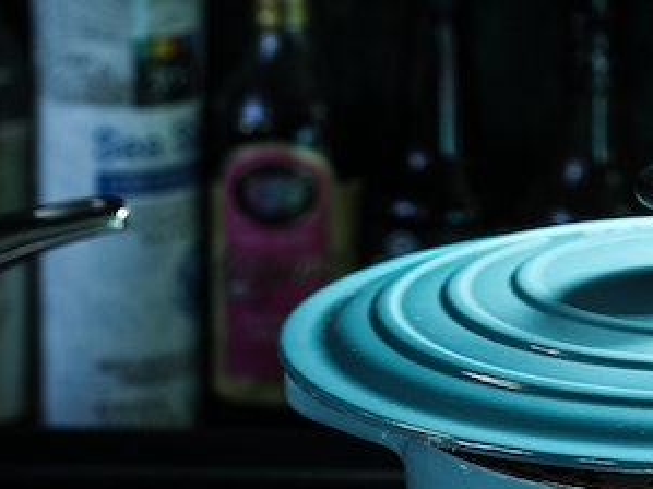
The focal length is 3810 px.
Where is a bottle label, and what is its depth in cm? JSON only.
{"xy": [271, 256], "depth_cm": 161.5}
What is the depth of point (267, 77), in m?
1.622
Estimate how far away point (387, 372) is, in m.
1.131
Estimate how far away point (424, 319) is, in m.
1.162
